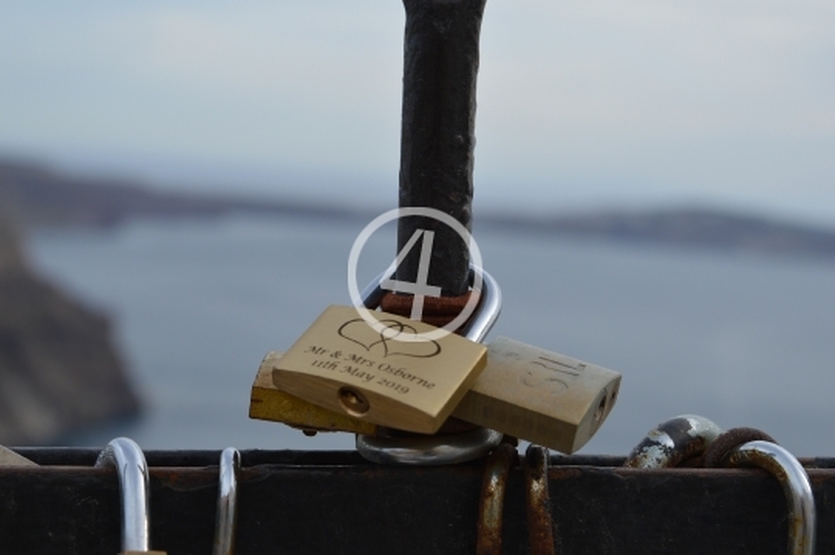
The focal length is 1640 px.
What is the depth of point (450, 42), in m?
0.331
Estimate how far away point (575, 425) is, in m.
0.322
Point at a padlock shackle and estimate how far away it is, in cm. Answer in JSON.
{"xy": [478, 316], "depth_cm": 35.4}
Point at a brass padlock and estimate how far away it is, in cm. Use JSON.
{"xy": [381, 368], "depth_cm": 32.5}
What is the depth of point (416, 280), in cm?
34.5
